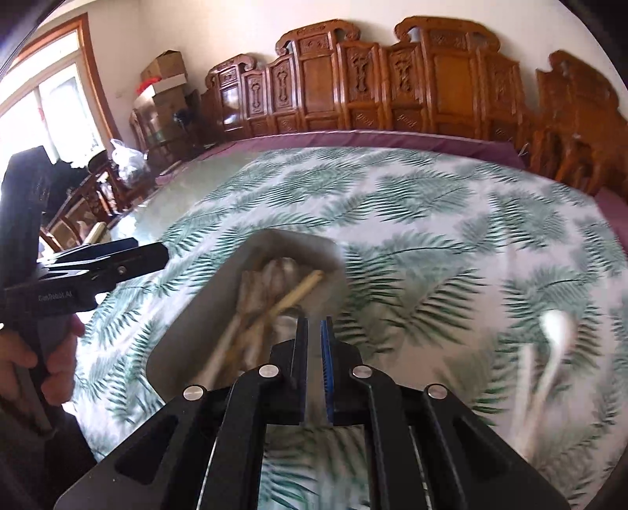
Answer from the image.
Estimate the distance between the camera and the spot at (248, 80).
122.2 cm
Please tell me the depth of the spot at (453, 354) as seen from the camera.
18.1 cm
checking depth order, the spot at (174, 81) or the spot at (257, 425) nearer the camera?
the spot at (257, 425)
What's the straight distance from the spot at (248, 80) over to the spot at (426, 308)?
170.7 cm
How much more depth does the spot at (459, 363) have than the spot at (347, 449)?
2.7 cm
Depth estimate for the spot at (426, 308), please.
22.1 cm
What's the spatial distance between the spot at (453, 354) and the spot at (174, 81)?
223.3 cm
